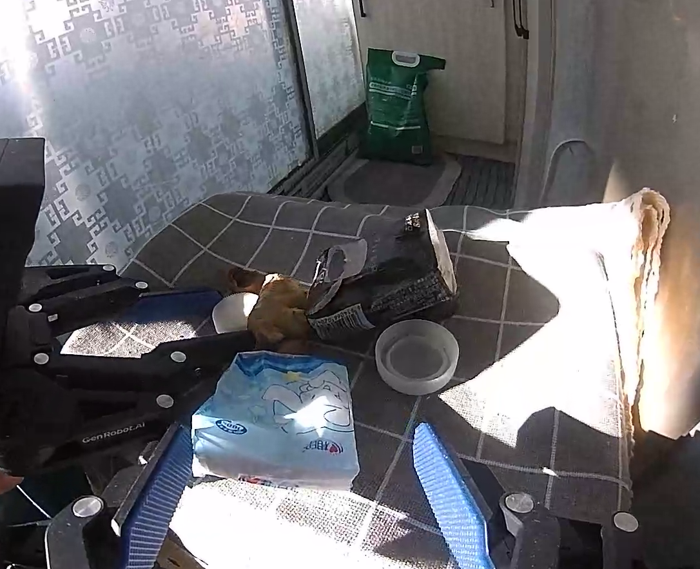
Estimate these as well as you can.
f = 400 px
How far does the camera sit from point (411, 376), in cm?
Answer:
The camera is 18.2cm from point (411, 376).
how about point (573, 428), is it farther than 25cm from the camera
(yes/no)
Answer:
no
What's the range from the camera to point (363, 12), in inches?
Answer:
46.0in or so.
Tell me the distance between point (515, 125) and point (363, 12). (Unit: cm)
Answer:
66.2cm or so.
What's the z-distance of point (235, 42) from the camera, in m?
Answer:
About 0.736m.
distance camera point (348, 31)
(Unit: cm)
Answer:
That's 130.1cm.
